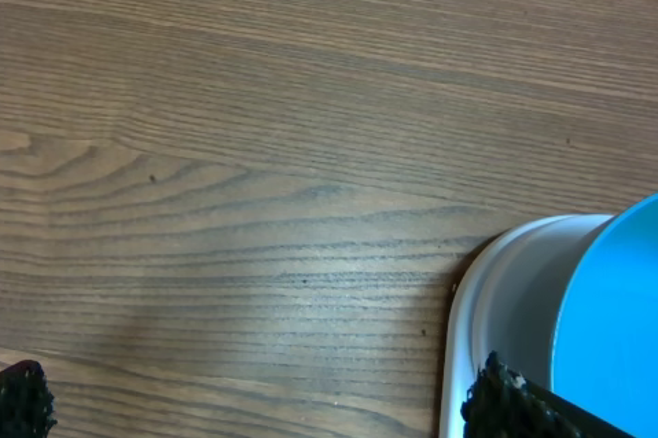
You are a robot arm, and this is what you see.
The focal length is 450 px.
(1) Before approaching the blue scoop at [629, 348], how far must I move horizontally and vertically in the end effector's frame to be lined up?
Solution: The in-plane displacement from the gripper axis to the blue scoop at [629, 348] amounts to 17.4 cm to the right and 7.2 cm down.
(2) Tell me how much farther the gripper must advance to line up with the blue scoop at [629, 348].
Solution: Counting only the direction the gripper points, the blue scoop at [629, 348] is ahead of the jaw tips by 9.5 cm.
